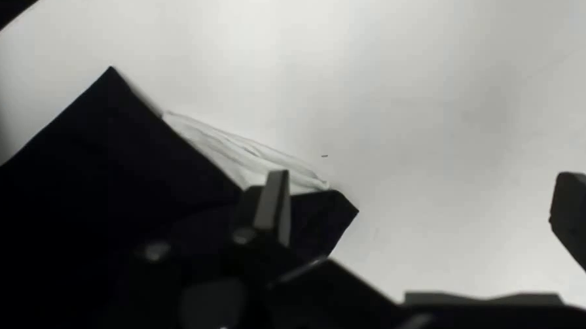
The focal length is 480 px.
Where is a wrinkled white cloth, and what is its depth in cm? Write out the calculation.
Position in the image: (245, 158)
Endpoints: (233, 181), (250, 140)
Size in pixels = √((250 − 233)² + (181 − 140)²) = 44 px
Actual size ≈ 3.5 cm
Depth = focal length × actual size ÷ size in pixels = 480 × 3.5 ÷ 44 = 38.2 cm
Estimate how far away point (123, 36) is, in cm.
36.4
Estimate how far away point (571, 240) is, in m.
0.150
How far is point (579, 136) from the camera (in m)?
0.351
